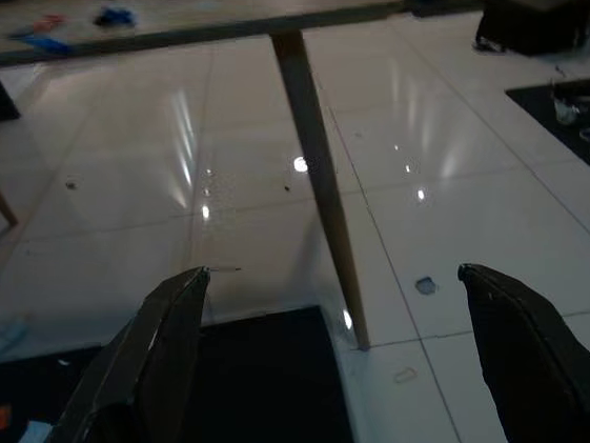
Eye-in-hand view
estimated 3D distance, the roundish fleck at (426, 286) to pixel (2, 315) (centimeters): 98.4
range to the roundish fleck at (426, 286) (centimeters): 94.1
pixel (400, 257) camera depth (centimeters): 100.8
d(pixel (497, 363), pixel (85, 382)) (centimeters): 7.8
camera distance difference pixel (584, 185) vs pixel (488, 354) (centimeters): 102.3
